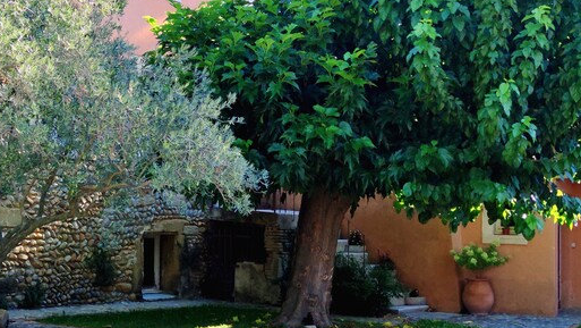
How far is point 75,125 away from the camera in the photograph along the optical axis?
24.8 ft

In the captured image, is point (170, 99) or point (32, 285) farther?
point (32, 285)

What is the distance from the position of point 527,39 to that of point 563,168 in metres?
1.84

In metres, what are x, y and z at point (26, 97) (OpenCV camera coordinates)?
(-2.35, -0.60, 7.43)

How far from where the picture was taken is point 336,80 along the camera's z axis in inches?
426

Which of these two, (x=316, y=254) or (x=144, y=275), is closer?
(x=316, y=254)

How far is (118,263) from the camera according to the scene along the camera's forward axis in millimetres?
15952

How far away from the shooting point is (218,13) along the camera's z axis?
11849 millimetres

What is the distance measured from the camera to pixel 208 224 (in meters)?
17.6

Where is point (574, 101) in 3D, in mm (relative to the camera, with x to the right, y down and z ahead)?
(3164, -691, 10096)

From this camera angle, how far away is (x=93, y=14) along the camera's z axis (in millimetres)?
8458

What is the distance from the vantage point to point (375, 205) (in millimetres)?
17922

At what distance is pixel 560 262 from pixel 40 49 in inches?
487

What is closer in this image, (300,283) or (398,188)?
(398,188)

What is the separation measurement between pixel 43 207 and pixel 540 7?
567 cm

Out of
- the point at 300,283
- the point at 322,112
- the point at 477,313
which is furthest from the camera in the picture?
the point at 477,313

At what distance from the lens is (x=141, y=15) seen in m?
15.8

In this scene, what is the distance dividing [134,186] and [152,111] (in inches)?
37.3

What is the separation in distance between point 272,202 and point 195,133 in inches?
377

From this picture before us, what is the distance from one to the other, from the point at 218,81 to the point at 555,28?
4.10m

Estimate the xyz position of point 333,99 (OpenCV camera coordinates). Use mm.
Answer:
(510, -793, 10736)

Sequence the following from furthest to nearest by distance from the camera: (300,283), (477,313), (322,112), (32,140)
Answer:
(477,313) > (300,283) > (322,112) > (32,140)

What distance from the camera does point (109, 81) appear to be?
7.61m
